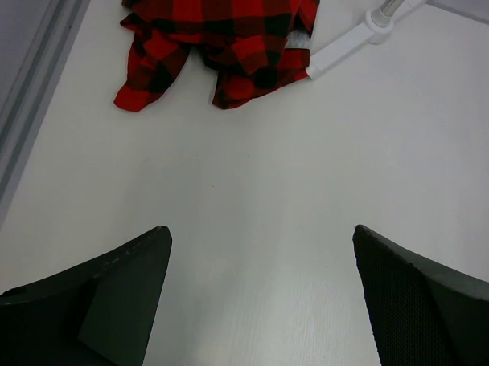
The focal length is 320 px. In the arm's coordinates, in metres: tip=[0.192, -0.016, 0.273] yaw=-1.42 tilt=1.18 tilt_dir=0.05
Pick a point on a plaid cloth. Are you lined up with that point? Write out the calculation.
Plaid cloth: pixel (240, 35)
Going straight down, the gripper lands at: (213, 267)
Gap right in the image ≈ 0.017 m
Gap up in the image ≈ 0.282 m
Image right, in the arm's axes = (cos(yaw), sin(yaw)) = (cos(-1.42), sin(-1.42)) = (0.150, -0.989)
Image up, in the arm's axes = (-sin(yaw), cos(yaw)) = (0.989, 0.150)
Move = gap right × image right + gap up × image up = 0.017 × (0.150, -0.989) + 0.282 × (0.989, 0.150) = (0.281, 0.025) m
New position = tip + move = (0.192, -0.016) + (0.281, 0.025) = (0.473, 0.009) m
Length of the move = √(0.281² + 0.025²) = 0.282 m
Lined up (within 0.02 m)? 0.282 ≥ 0.02, so no
